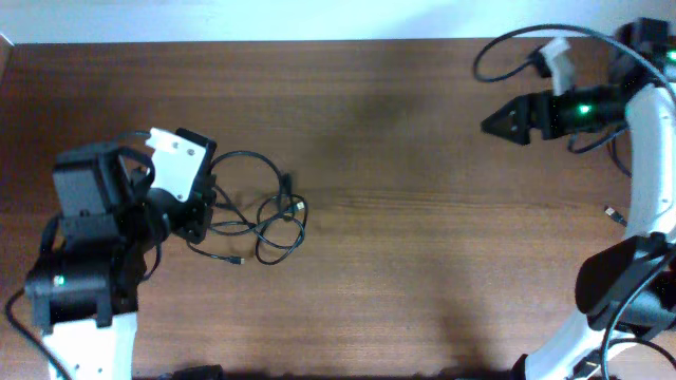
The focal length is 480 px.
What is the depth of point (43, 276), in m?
0.403
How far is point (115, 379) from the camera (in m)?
0.404
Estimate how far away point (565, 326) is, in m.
0.605
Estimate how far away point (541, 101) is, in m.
0.646
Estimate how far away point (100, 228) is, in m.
0.447
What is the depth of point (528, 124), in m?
0.646
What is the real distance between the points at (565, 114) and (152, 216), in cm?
53.7
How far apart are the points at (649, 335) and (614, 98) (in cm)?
28.5
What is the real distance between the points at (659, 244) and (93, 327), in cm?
50.4
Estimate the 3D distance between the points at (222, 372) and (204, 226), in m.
0.284
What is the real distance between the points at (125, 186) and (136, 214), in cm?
4.2
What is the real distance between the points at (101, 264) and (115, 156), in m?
0.109
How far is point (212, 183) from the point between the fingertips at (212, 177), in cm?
0.9
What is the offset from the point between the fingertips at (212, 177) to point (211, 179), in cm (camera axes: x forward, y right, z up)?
-1.5, 0.3, -0.3
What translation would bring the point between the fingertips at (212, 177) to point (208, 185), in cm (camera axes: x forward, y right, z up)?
-1.2, -0.2, -1.0
